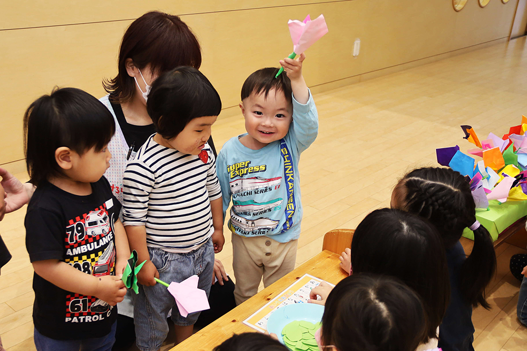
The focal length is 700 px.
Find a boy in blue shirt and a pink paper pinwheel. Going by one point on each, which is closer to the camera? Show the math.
Boy in blue shirt: at (267, 176), depth ≈ 224.2 cm
Pink paper pinwheel: at (305, 34), depth ≈ 197.5 cm
Comparison: 197.5 < 224.2
Answer: pink paper pinwheel
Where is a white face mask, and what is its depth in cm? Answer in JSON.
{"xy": [147, 87], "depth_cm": 207.6}
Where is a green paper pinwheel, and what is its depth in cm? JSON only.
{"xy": [132, 272], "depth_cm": 188.6}
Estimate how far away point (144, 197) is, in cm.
194.9
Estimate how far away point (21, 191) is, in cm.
195.7
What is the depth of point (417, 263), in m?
1.716
